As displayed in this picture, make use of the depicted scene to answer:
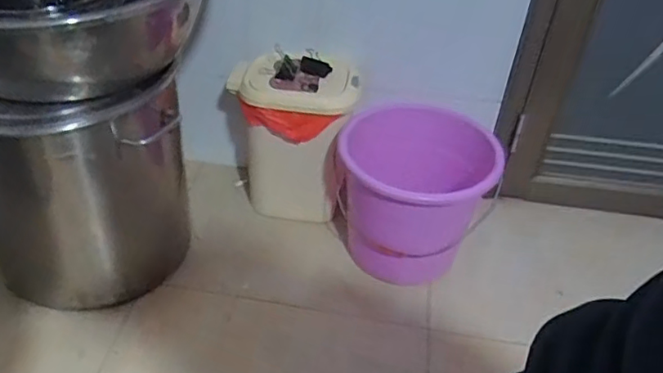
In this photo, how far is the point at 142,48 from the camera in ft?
3.196

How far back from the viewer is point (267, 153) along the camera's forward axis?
4.380 ft

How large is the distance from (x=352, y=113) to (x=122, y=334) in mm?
641

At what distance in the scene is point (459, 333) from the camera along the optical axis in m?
1.235

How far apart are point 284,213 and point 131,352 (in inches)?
19.88

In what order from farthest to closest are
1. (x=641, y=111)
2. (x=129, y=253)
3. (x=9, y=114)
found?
(x=641, y=111) > (x=129, y=253) > (x=9, y=114)

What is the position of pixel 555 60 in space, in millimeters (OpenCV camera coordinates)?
(435, -247, 1215)

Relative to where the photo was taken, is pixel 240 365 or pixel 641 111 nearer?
pixel 240 365

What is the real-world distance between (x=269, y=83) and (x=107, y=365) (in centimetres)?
66.8

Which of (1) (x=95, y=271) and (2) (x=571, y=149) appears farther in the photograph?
(2) (x=571, y=149)

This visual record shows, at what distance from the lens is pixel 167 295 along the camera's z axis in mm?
1228

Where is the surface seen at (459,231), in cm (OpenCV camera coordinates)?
(24.7, 8.8, 118.5)

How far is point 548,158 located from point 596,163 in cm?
10.3

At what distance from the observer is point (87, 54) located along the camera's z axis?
91.6cm

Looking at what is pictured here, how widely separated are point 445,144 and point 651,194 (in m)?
0.535

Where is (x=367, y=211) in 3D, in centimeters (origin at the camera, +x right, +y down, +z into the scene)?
(6.9, 5.0, 117.7)

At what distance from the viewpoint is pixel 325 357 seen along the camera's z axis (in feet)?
3.678

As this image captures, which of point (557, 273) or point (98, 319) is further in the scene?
point (557, 273)

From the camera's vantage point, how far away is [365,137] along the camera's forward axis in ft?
4.108

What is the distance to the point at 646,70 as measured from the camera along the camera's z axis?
119.3cm

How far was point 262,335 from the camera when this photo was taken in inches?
44.91

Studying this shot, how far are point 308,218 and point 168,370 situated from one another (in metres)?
0.516

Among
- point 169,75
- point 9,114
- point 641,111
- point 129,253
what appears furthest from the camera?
point 641,111
